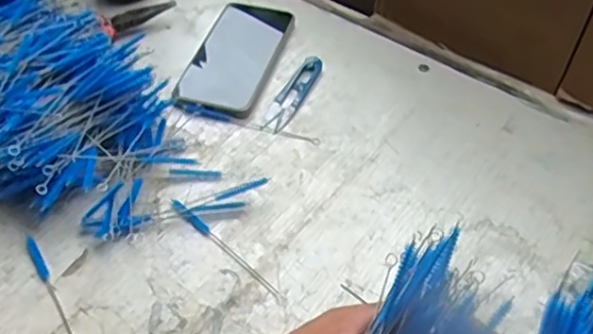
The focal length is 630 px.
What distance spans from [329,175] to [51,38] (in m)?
0.28

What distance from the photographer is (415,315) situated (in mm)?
333

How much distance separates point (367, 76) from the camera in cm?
63.1

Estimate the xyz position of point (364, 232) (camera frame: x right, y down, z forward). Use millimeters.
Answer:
(54, 52, 501)

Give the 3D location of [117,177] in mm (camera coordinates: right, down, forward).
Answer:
(-143, 9, 506)

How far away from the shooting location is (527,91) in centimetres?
61.4

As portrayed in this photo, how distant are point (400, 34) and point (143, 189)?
32.9cm

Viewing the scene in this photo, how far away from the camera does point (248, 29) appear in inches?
44.62

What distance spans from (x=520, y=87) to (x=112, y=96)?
0.39m

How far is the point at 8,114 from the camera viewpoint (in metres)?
0.50

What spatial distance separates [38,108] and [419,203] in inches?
12.57

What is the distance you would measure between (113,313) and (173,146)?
0.16 meters

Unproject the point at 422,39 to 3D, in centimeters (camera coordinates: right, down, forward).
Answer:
(13.3, -13.5, 66.8)

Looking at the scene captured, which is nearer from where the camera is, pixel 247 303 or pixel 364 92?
pixel 247 303

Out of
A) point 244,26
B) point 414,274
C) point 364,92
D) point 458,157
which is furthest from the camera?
point 244,26

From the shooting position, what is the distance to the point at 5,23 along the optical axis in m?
0.58

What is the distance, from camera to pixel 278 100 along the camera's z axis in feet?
1.98

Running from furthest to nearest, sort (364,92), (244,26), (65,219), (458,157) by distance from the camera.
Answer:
(244,26), (364,92), (458,157), (65,219)

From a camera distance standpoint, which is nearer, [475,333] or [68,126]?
[475,333]

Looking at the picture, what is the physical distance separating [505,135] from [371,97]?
5.05 inches

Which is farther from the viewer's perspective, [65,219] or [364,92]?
[364,92]

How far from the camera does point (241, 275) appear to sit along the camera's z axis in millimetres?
471

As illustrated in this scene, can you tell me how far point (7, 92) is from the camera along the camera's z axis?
516 millimetres
